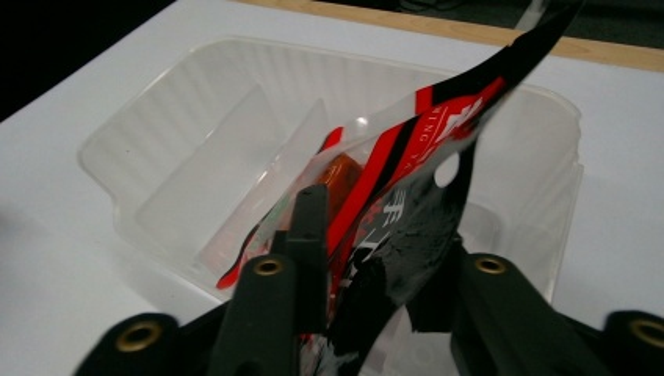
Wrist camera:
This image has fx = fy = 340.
Operator: Judge whether the point at [301, 152] lies more than 4 inches away from the camera.
Robot: Yes
Operator: From the viewpoint of this shot, is the ribbed tray at [157, 141] under 20 inches away?
Robot: Yes
